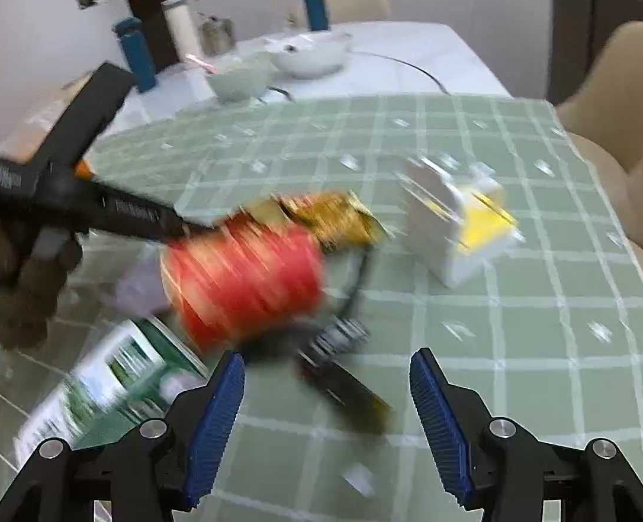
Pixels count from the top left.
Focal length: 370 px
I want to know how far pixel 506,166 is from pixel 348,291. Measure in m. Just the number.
0.213
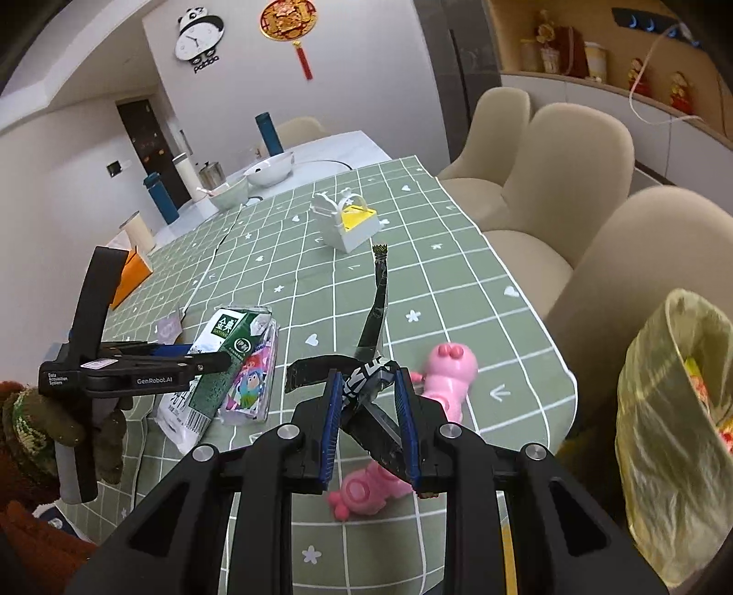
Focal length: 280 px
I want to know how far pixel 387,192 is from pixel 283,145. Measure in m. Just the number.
1.166
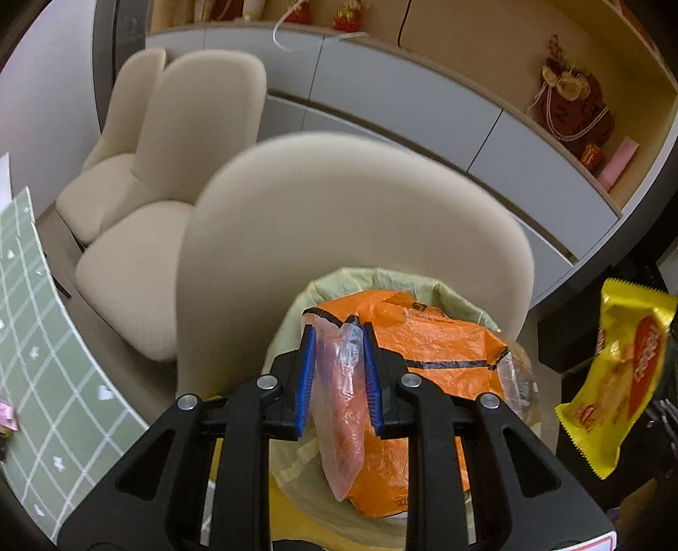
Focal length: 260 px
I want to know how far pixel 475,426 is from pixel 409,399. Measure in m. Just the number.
0.024
